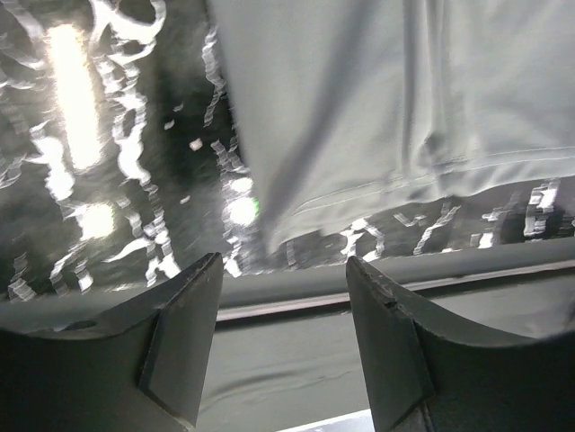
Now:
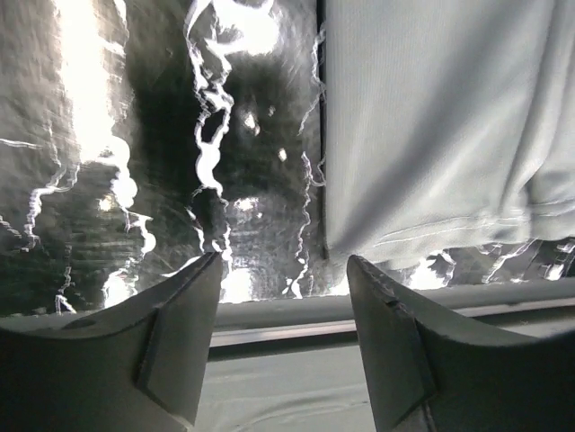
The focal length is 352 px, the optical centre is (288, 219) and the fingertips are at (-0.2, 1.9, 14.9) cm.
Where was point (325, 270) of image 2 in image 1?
[257, 245]
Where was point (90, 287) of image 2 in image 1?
[40, 275]
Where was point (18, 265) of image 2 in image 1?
out of view
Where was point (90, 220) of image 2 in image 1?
[30, 213]
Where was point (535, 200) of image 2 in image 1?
[440, 159]
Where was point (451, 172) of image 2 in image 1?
[354, 138]
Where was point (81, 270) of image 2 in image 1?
[30, 260]
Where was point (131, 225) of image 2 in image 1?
[67, 217]
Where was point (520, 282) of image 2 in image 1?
[453, 251]
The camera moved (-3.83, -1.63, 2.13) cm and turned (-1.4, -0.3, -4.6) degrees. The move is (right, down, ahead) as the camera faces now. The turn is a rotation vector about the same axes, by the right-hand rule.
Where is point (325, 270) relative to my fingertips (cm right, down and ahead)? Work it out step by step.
Same point in image 1: (257, 245)
Lens distortion: small
Without the rotation = (257, 245) rotated by (1.4, 0.3, 4.6) degrees = (257, 234)
Disparity in x = 257 - 325 = -68 px
Pixels from centre = 257 - 288 = -31 px
Depth = (focal length × move right - pixels from centre × move ahead) / disparity = (352 × (-3.83) - (-31) × 2.13) / (-68) = (-1348.16 - (-66.03)) / (-68) = -1282.13 / (-68) = 18.9 cm
Right of the camera = (x - centre x) × depth / focal length = (325 - 288) × 18.9 / 352 = 2.0 cm
Down from the camera = (y - centre y) × depth / focal length = (270 - 219) × 18.9 / 352 = 2.7 cm
From the fingertips = (right, down, depth) - fingertips = (2.0, 2.7, 18.9) - (-0.2, 1.9, 14.9) = (2.2, 0.8, 4.0) cm
Between the fingers? no
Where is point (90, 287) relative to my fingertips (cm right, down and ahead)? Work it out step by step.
Same point in image 1: (40, 275)
Lens distortion: small
Without the rotation = (40, 275) rotated by (1.4, 0.3, 4.6) degrees = (40, 246)
Disparity in x = 40 - 90 = -50 px
Pixels from centre = 40 - 288 = -248 px
Depth = (focal length × move right - pixels from centre × move ahead) / disparity = (352 × (-3.83) - (-248) × 2.13) / (-50) = (-1348.16 - (-528.24)) / (-50) = -819.92 / (-50) = 16.4 cm
Right of the camera ≈ -9.4 cm
Down from the camera ≈ 3.2 cm
From the fingertips = (right, down, depth) - fingertips = (-9.4, 3.2, 16.4) - (-0.2, 1.9, 14.9) = (-9.2, 1.3, 1.5) cm
Between the fingers? no
